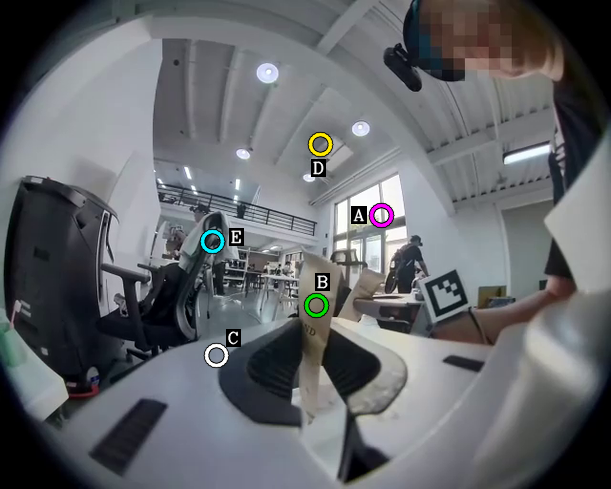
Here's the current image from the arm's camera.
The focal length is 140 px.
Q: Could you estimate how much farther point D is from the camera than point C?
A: 487 centimeters
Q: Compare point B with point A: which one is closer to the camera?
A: Point B
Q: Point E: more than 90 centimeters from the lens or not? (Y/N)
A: N
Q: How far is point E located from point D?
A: 584 centimeters
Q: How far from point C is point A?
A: 515 centimeters
